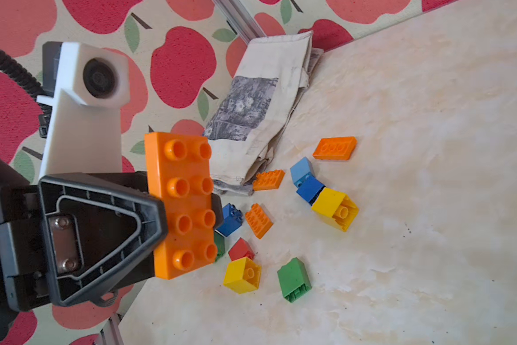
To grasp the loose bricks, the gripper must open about 0.049m.
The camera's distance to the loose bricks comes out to 0.398m.
